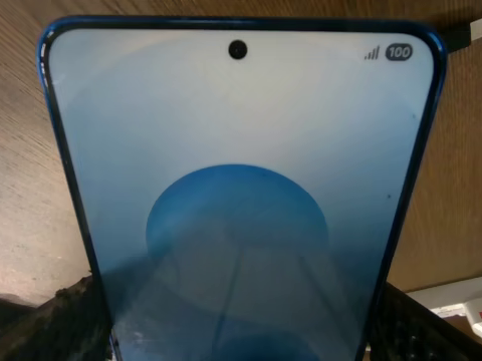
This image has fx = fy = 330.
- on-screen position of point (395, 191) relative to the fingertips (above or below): Above.
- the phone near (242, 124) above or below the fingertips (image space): Above.
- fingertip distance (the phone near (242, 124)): 54 millimetres.
